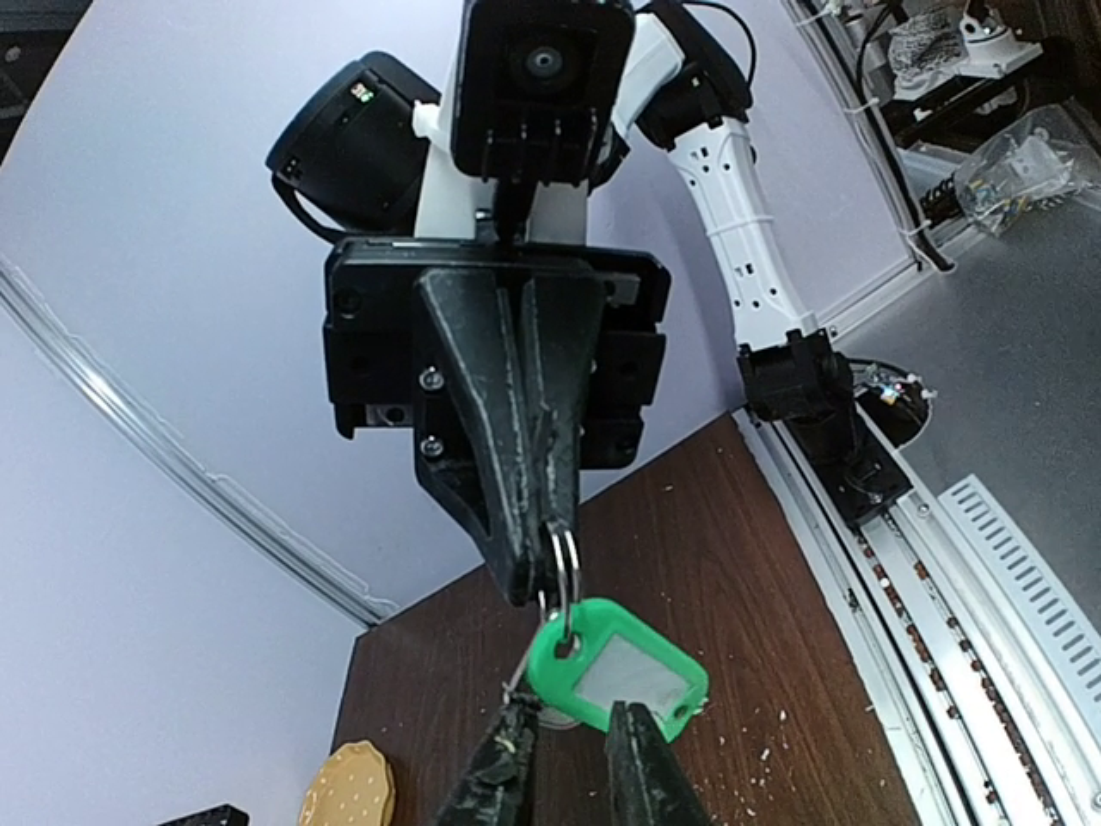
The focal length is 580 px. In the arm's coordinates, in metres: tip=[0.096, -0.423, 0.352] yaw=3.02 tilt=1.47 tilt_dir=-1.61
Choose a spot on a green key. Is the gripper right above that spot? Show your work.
Green key: at (616, 658)
Where the gripper would land: (572, 726)
Offset right in the picture ~ 0.011 m
Offset up in the picture ~ 0.008 m
Picture right, in the arm's axes = (cos(yaw), sin(yaw)) = (cos(3.02), sin(3.02)) = (-0.993, 0.121)
Picture up, in the arm's axes = (-sin(yaw), cos(yaw)) = (-0.121, -0.993)
Move = offset right * picture right + offset up * picture up = 0.011 * (-0.993, 0.121) + 0.008 * (-0.121, -0.993) = (-0.012, -0.007) m
Target = tip + move = (0.096, -0.423) + (-0.012, -0.007) = (0.084, -0.430) m
Length of the move = sqrt((-0.012)**2 + (-0.007)**2) = 0.014 m
Lined up (within 0.02 m)? 0.014 < 0.02, so yes
